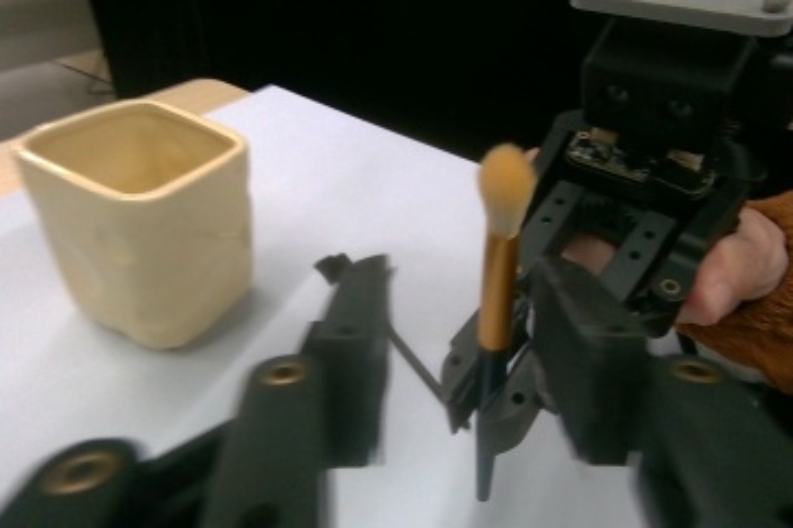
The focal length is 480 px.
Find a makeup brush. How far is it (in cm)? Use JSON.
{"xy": [505, 172], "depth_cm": 7.8}
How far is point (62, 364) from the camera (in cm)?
25.7
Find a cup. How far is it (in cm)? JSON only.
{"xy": [133, 168], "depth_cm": 28.1}
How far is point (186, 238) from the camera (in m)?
0.232
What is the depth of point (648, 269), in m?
0.144
